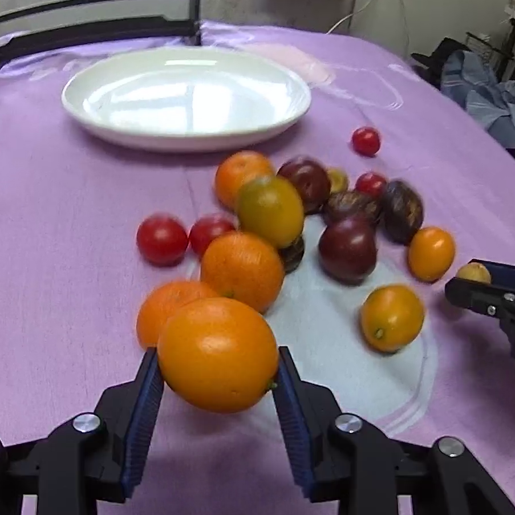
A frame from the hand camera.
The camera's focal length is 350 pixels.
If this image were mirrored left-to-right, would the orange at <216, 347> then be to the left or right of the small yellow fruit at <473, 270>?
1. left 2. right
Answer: 2.
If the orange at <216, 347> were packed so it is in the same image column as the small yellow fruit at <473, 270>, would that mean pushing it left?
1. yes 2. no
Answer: 2.
